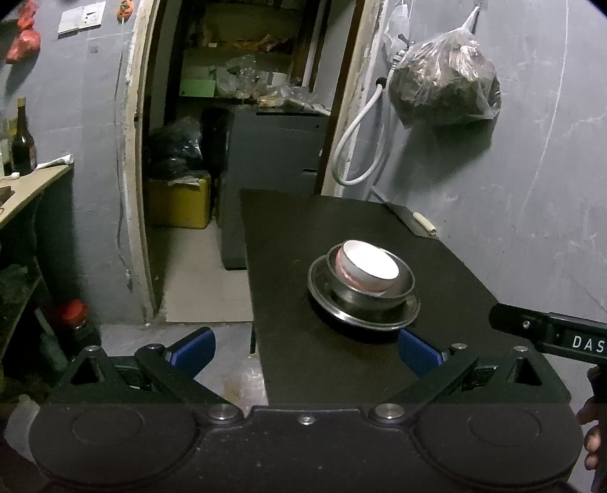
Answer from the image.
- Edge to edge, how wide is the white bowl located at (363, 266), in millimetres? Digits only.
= 85
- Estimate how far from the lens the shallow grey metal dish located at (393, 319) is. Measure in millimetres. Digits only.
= 356
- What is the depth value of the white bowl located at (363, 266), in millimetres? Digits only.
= 356
